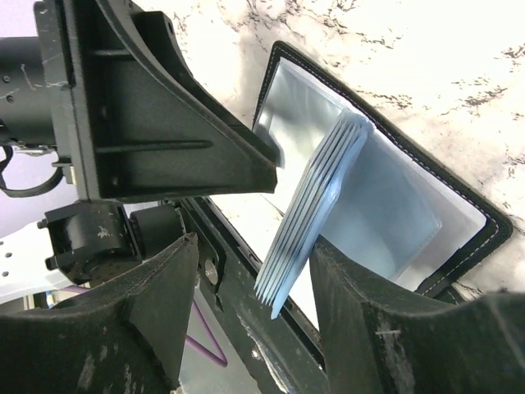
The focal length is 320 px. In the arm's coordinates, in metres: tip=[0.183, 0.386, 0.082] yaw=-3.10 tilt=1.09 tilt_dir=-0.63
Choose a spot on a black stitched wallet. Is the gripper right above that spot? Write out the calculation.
Black stitched wallet: pixel (405, 219)
Where the gripper would land: (343, 216)
Offset right in the picture ≈ 0.034 m
Offset up in the picture ≈ 0.008 m
Picture right, in the arm's axes = (cos(yaw), sin(yaw)) = (cos(-3.10), sin(-3.10)) = (-0.999, -0.042)
Picture up, in the arm's axes = (-sin(yaw), cos(yaw)) = (0.042, -0.999)
Move = offset right × picture right + offset up × picture up = 0.034 × (-0.999, -0.042) + 0.008 × (0.042, -0.999) = (-0.034, -0.009) m
New position = tip + move = (0.183, 0.386) + (-0.034, -0.009) = (0.149, 0.377) m
Distance to move = √((-0.034)² + (-0.009)²) = 0.035 m
Lined up (within 0.02 m)? 0.035 ≥ 0.02, so no
